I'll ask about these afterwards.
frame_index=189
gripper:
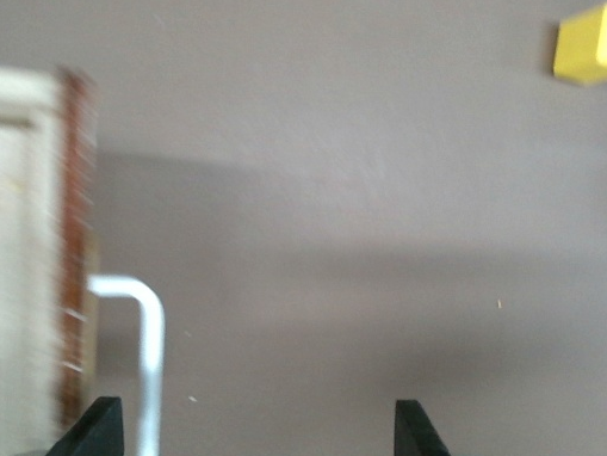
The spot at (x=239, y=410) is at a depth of 15.1 in.
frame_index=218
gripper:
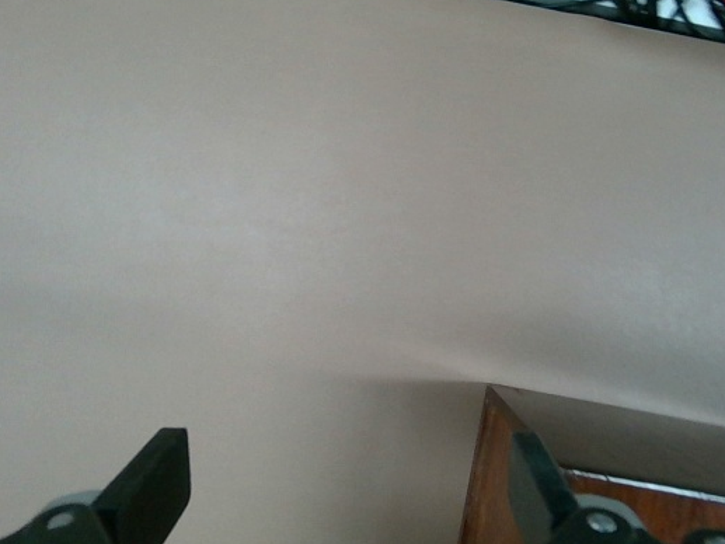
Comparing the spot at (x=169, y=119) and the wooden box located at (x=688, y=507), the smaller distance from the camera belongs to the wooden box located at (x=688, y=507).
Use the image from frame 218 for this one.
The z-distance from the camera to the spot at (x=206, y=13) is 20.1 in.
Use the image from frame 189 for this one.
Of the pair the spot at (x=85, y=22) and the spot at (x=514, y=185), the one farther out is the spot at (x=514, y=185).
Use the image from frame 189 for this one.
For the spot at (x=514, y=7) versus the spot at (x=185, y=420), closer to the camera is the spot at (x=185, y=420).
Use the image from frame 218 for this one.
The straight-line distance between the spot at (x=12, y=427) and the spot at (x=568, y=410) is 19.7 in.
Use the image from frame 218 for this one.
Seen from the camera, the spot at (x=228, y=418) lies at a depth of 19.9 in.
